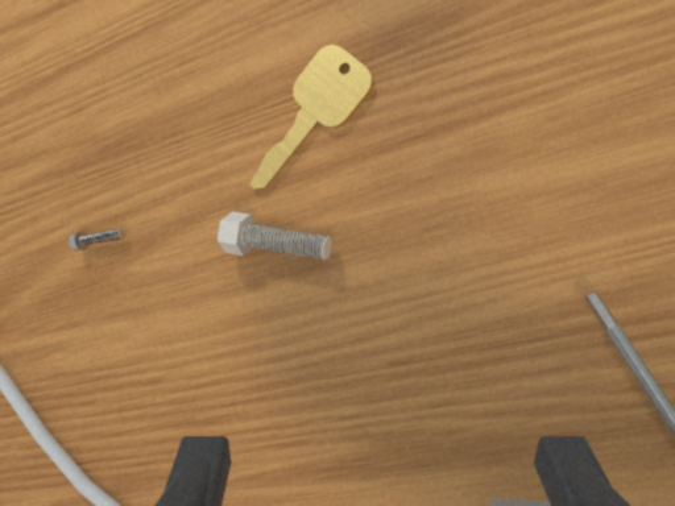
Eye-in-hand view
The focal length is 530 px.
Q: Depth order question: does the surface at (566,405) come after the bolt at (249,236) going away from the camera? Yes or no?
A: No.
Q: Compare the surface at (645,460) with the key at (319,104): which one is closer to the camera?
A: The nearer one is the surface at (645,460).
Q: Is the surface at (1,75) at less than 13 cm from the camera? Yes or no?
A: No.
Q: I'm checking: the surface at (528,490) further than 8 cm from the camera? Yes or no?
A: Yes.
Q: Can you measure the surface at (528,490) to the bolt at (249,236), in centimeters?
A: roughly 11.5 cm
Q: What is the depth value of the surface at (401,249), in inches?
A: About 6.7 in.
